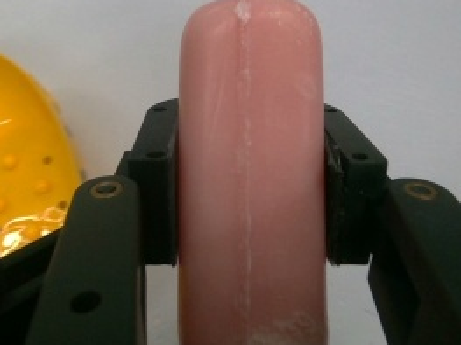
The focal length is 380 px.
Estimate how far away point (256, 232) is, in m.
0.076
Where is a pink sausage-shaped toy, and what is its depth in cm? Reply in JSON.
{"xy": [251, 232], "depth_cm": 7.6}
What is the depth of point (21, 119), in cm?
18.3
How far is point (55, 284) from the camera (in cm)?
5.4
